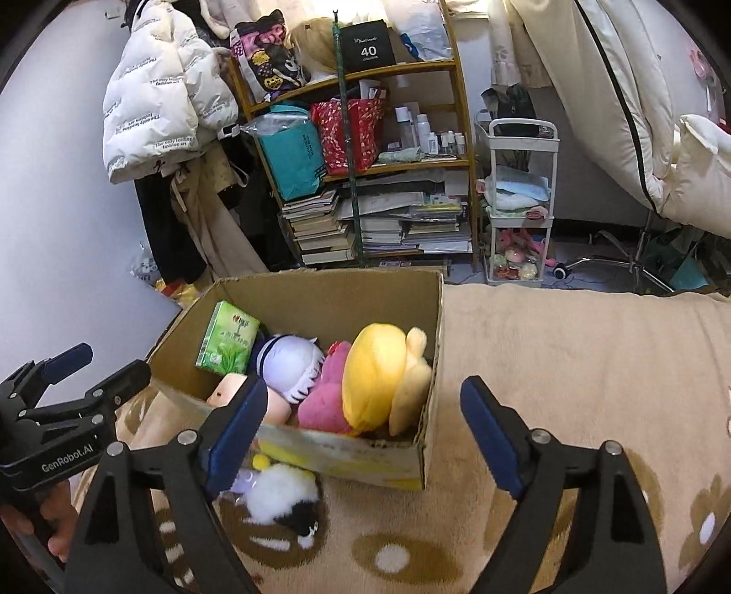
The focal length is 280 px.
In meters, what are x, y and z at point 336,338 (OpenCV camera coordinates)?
(-0.029, 0.037, 0.295)

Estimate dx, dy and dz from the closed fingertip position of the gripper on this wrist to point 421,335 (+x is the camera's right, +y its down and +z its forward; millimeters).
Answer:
(34, -17, 41)

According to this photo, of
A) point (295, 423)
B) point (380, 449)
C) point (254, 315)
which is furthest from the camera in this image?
point (254, 315)

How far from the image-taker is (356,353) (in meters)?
0.182

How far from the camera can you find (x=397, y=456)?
12.8 cm

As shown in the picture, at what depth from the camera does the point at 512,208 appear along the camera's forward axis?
667mm

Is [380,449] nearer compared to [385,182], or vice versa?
[380,449]

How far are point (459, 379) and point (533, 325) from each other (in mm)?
116

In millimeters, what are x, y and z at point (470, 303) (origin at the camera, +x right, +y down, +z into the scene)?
(134, 0, 337)

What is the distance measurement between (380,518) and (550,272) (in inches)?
40.36

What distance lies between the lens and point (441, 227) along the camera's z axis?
0.948 m

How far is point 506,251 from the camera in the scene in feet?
2.903

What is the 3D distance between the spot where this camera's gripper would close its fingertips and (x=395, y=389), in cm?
3.3

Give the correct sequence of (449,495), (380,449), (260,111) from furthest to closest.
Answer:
(260,111) > (449,495) > (380,449)

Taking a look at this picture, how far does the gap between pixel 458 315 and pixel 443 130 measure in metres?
0.870

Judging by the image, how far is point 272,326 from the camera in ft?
1.020

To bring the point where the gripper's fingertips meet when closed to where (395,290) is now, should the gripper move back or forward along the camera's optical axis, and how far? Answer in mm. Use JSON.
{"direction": "forward", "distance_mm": 108}

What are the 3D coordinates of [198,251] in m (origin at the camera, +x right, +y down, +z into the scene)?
(-0.627, -0.197, 0.919)

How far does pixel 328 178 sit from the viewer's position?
858mm

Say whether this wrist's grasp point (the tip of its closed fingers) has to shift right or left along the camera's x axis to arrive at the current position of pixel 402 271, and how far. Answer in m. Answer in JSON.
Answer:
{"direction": "right", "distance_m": 0.030}

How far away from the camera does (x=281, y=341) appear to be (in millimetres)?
275

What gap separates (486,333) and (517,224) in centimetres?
55.7

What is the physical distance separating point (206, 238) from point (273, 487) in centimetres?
99.1

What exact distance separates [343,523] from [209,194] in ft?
3.364

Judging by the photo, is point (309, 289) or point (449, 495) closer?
point (449, 495)

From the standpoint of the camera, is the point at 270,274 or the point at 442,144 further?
the point at 442,144

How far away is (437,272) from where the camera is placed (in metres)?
0.214
